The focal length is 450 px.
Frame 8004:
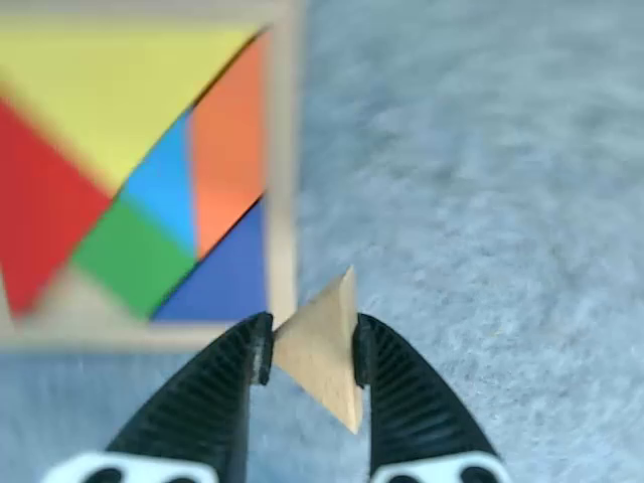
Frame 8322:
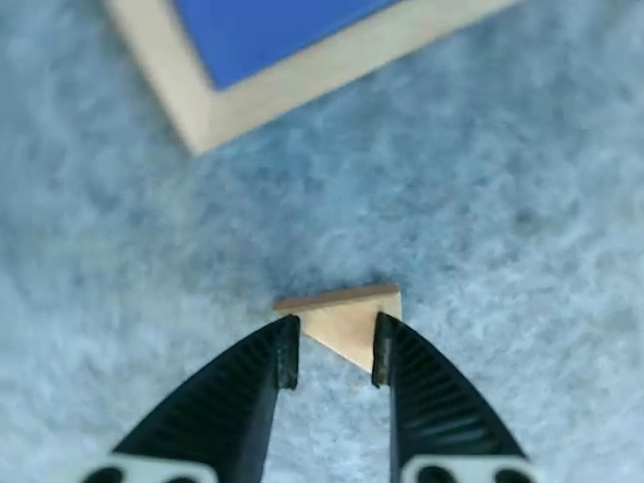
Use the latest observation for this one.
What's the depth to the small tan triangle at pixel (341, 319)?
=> The estimated depth of the small tan triangle at pixel (341, 319) from the camera is 0.112 m.
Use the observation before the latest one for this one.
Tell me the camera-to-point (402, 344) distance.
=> Point (402, 344) appears at a camera distance of 0.110 m.
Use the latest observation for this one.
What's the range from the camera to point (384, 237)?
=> Looking through the camera, point (384, 237) is about 0.104 m away.
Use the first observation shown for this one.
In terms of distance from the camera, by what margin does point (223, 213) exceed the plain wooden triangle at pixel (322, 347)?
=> Behind the plain wooden triangle at pixel (322, 347), at a greater camera distance, sits point (223, 213), by 0.041 m.
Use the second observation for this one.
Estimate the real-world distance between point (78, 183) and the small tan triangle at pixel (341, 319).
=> The distance separating point (78, 183) and the small tan triangle at pixel (341, 319) is roughly 0.066 m.
